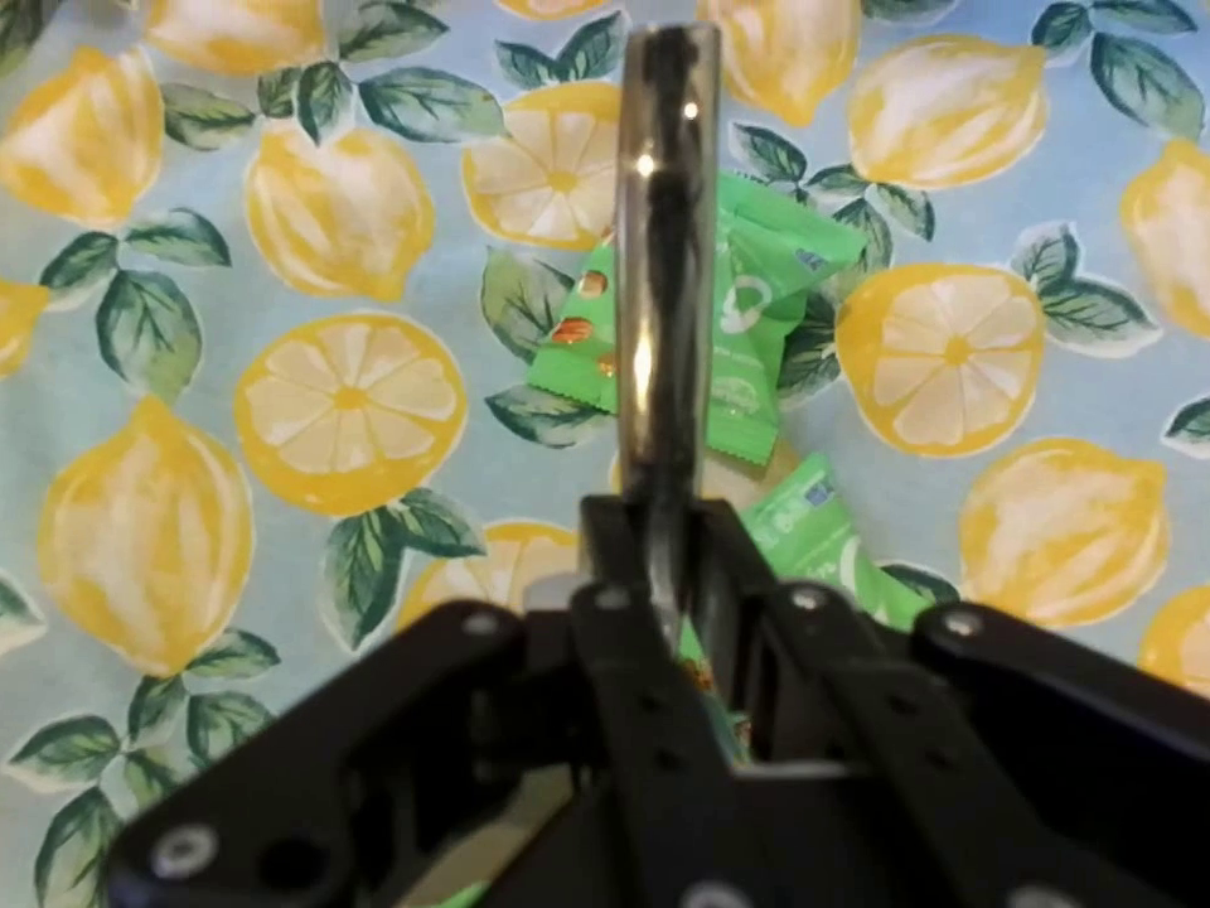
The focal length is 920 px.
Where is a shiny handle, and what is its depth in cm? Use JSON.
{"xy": [673, 52], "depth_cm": 14.5}
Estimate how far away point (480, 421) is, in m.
0.323
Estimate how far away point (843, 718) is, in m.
0.097
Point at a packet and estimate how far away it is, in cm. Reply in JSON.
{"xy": [785, 247], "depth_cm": 31.5}
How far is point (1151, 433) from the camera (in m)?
0.327
